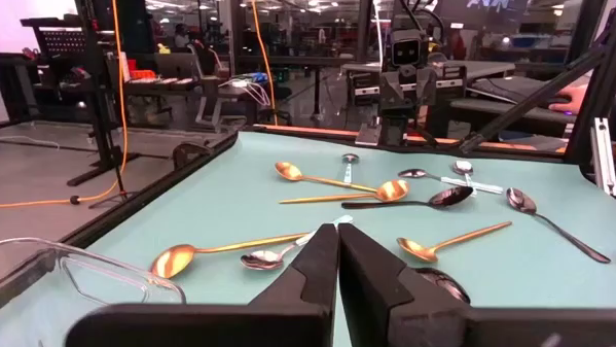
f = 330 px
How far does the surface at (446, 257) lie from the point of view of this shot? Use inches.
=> About 15.5in.
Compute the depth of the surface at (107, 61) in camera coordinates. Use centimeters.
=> About 208.4cm.
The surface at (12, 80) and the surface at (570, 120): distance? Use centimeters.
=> About 496.4cm.
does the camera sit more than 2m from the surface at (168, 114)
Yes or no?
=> Yes.
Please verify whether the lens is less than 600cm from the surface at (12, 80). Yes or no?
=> Yes.
